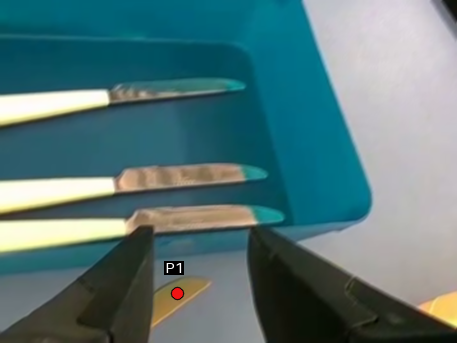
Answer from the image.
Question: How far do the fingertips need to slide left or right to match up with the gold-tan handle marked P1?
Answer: 0.8 cm to the left

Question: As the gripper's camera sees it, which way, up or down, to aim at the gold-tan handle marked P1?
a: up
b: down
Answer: b

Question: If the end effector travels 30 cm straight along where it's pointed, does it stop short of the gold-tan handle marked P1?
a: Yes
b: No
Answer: b

